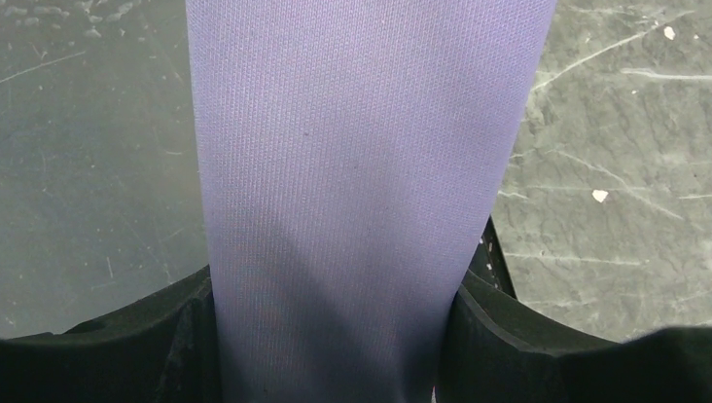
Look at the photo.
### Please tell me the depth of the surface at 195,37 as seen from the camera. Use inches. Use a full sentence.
The estimated depth of the surface at 195,37 from the camera is 2.9 in.

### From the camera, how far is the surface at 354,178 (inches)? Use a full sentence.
The range from the camera to the surface at 354,178 is 3.0 in.

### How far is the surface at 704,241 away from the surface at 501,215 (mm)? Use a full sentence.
The real-world distance between the surface at 704,241 and the surface at 501,215 is approximately 136 mm.

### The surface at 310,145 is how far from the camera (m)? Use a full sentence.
Measured from the camera, the surface at 310,145 is 0.074 m away.

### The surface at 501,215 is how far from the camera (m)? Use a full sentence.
Relative to the camera, the surface at 501,215 sits at a depth of 0.297 m.

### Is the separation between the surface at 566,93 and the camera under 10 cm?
nope

